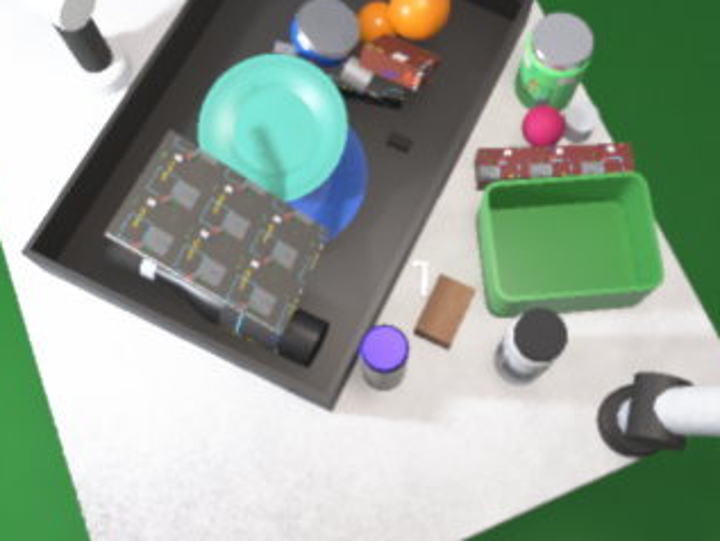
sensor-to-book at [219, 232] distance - 97 cm
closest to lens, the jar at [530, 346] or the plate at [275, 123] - The jar
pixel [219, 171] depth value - 99 cm
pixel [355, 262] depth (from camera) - 106 cm
